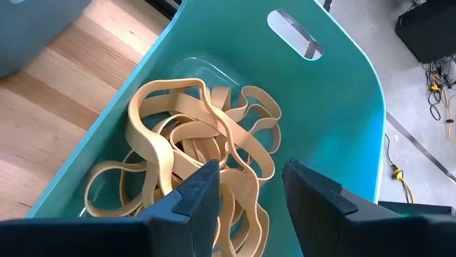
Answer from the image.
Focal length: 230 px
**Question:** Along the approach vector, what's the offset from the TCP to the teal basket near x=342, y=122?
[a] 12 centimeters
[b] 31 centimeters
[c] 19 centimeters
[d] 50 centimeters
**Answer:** [a]

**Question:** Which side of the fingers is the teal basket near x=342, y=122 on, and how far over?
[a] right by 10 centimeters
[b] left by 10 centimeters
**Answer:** [a]

